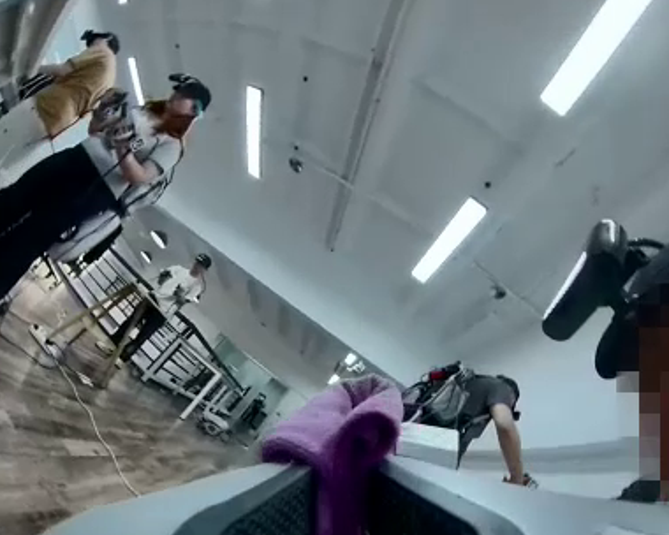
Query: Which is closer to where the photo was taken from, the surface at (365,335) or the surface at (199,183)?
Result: the surface at (365,335)
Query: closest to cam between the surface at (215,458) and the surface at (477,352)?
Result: the surface at (215,458)
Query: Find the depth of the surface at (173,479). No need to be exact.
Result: approximately 1.0 m
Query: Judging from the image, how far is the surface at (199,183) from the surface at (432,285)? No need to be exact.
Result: approximately 4.3 m
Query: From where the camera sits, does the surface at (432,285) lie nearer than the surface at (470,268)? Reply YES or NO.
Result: NO
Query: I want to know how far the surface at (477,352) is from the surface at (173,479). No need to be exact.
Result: approximately 3.9 m
